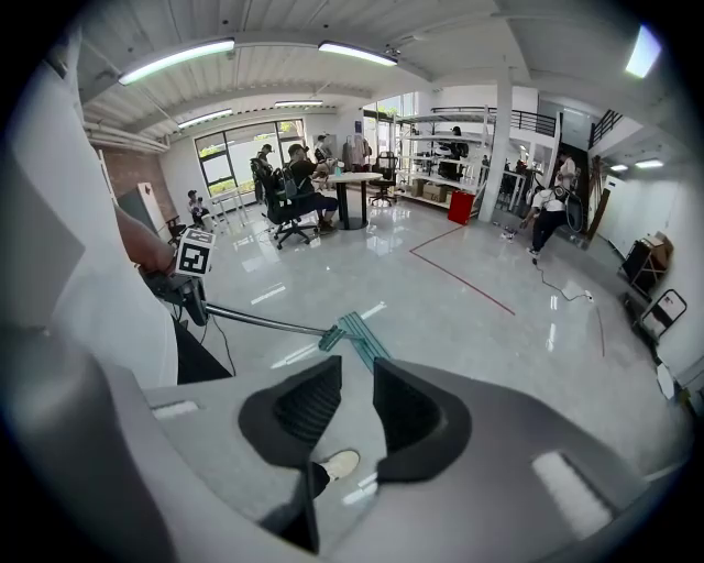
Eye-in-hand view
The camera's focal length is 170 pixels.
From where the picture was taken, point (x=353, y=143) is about 4100 mm away.
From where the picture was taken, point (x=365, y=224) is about 2185 mm away.
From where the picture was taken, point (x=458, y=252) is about 1618 mm away.
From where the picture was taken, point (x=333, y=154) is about 4336 mm away.
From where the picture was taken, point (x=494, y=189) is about 1994 mm away.
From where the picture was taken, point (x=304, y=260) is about 1621 mm away.
